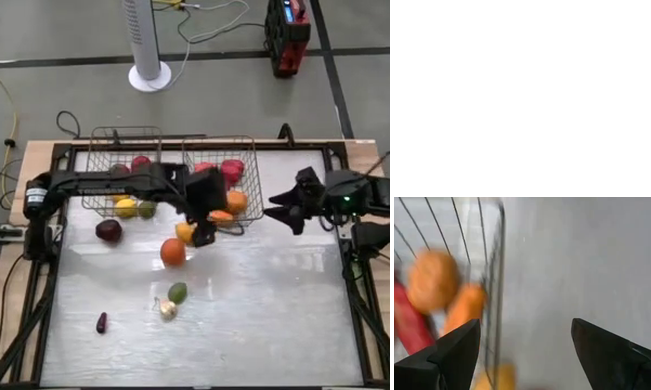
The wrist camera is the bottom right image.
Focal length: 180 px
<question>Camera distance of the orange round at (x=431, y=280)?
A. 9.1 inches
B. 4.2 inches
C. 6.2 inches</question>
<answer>A</answer>
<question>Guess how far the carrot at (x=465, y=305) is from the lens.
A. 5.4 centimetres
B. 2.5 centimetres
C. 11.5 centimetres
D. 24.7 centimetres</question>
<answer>D</answer>
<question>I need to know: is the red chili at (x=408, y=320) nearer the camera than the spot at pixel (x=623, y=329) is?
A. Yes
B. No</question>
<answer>A</answer>
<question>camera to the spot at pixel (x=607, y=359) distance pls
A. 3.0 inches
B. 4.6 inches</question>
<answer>A</answer>
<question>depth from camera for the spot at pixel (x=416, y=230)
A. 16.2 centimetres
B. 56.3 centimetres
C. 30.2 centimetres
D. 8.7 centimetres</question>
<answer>C</answer>
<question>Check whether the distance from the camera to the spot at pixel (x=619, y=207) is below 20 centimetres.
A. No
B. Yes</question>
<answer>A</answer>
